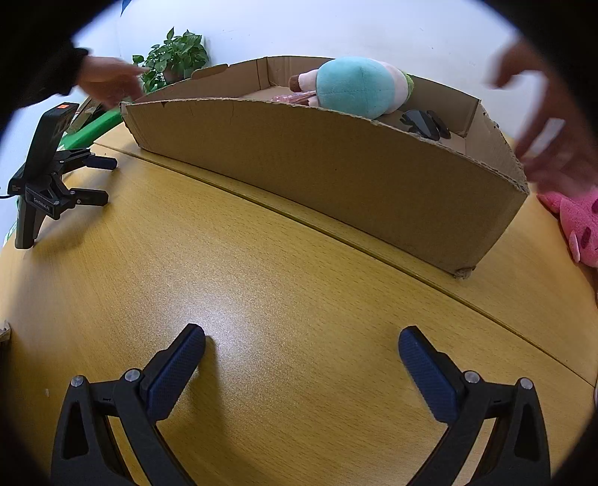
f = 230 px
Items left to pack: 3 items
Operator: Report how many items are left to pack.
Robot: There are 3 items left to pack.
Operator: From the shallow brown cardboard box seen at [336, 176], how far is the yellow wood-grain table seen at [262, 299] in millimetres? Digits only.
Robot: 75
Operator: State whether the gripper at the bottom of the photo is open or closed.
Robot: It is open.
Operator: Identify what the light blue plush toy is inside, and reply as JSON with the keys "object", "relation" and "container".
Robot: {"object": "light blue plush toy", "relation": "in", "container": "cardboard box"}
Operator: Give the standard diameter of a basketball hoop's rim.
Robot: 18 inches (about 46 cm)
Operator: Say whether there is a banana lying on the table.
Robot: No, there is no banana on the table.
